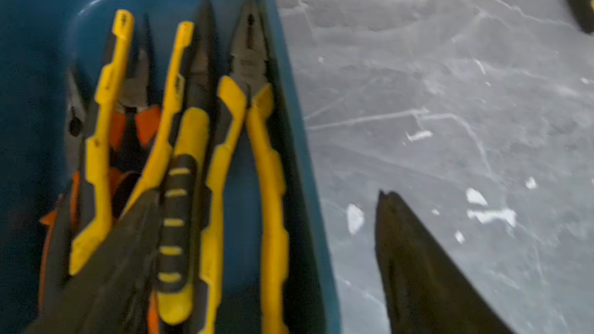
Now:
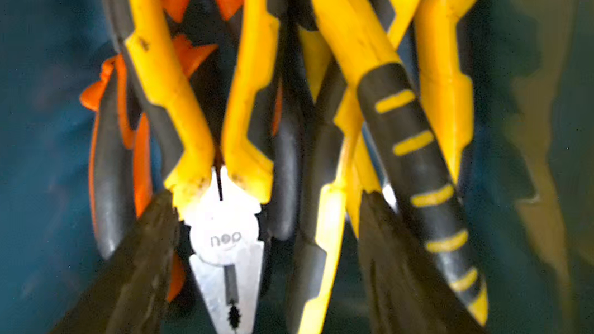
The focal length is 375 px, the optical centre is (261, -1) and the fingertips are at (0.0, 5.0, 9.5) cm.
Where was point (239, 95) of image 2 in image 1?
[149, 177]
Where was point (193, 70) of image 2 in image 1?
[116, 185]
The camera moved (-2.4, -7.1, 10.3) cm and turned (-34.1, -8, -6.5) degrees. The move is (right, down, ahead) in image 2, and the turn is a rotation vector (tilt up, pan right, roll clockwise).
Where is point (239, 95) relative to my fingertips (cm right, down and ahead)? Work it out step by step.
Same point in image 1: (149, 177)
Lens distortion: small, but non-square pixels can throw off triangulation
Depth ~ 10.8 cm
Right of the camera ~ -0.6 cm
Down from the camera ~ 2.6 cm
Offset = (right, down, depth) - fingertips = (-0.6, 2.6, 10.8) - (0.0, 5.0, 9.5) = (-0.6, -2.4, 1.3) cm
Between the fingers? no
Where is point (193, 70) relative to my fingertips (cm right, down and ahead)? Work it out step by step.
Same point in image 1: (116, 185)
Lens distortion: small, but non-square pixels can throw off triangulation
Depth ~ 12.4 cm
Right of the camera ~ -2.3 cm
Down from the camera ~ 2.2 cm
Offset = (right, down, depth) - fingertips = (-2.3, 2.2, 12.4) - (0.0, 5.0, 9.5) = (-2.3, -2.8, 2.9) cm
Between the fingers? no
